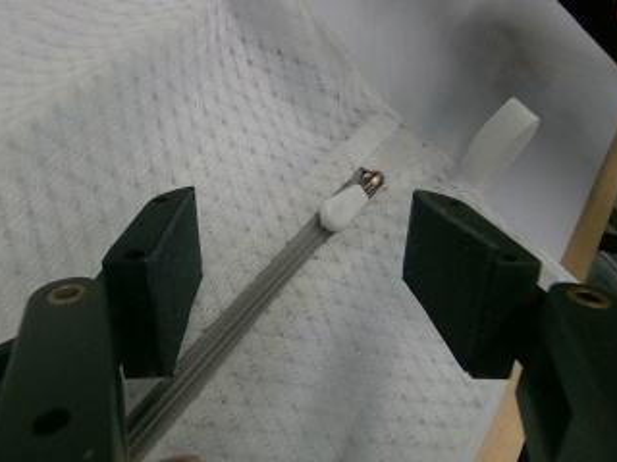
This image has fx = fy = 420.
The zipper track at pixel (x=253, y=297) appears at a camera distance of 126 mm.
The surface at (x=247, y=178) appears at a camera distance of 138 mm.
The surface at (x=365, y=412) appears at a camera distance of 131 mm.
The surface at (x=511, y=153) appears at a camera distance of 143 mm.
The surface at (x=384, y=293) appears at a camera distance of 146 mm.
